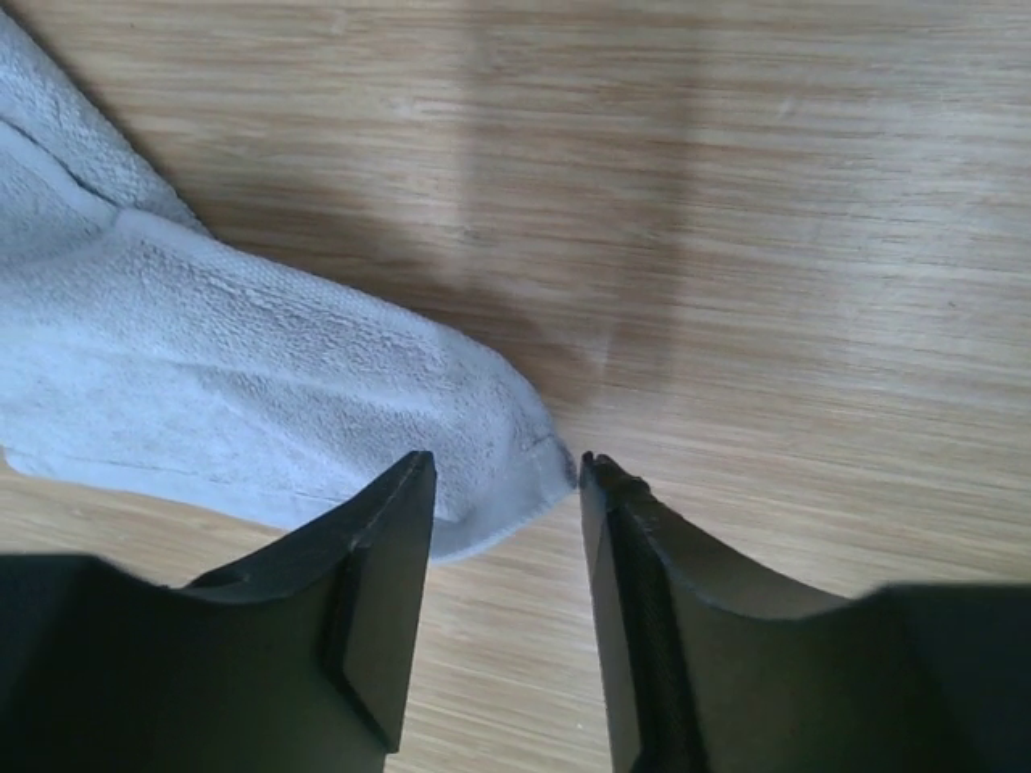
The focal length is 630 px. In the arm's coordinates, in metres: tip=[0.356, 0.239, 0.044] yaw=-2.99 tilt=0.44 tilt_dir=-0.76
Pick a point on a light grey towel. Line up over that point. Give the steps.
Light grey towel: pixel (263, 374)
Where the gripper would land: (519, 435)
Gap right in the picture ≈ -0.067 m
Gap up in the picture ≈ 0.010 m
Picture right, in the arm's axes = (cos(yaw), sin(yaw)) = (cos(-2.99), sin(-2.99)) = (-0.989, -0.151)
Picture up, in the arm's axes = (-sin(yaw), cos(yaw)) = (0.151, -0.989)
Move = gap right × picture right + gap up × picture up = -0.067 × (-0.989, -0.151) + 0.010 × (0.151, -0.989) = (0.068, 0.000) m
Goal = tip + move = (0.356, 0.239) + (0.068, 0.000) = (0.424, 0.239) m
Distance to move = √(0.068² + 0.000²) = 0.068 m
Lined up before moving (within 0.02 m)? 0.068 ≥ 0.02, so no
